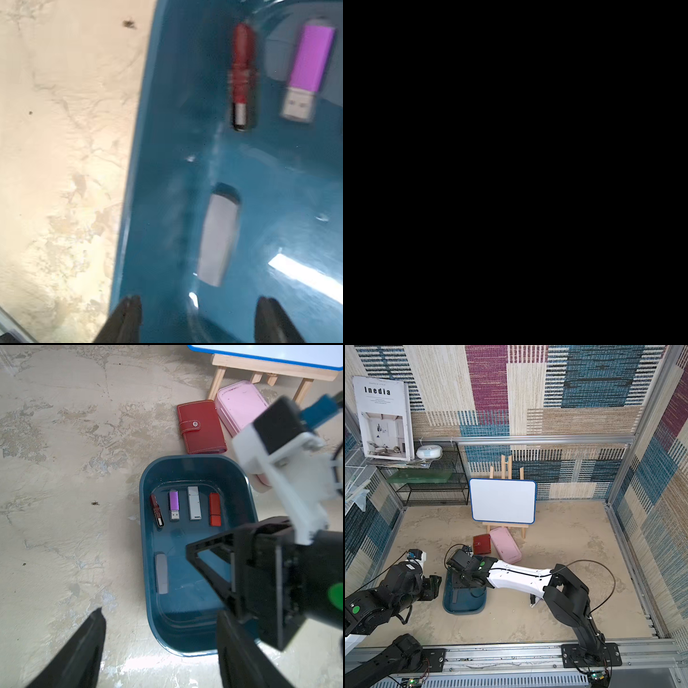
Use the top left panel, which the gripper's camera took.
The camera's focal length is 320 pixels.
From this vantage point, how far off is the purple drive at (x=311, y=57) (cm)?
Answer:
16.8 centimeters
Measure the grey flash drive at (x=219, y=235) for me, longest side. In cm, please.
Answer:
5.5 centimeters
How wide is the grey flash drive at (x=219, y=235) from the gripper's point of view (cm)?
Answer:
2.1 centimeters
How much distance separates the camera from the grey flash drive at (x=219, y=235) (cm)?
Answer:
19.8 centimeters
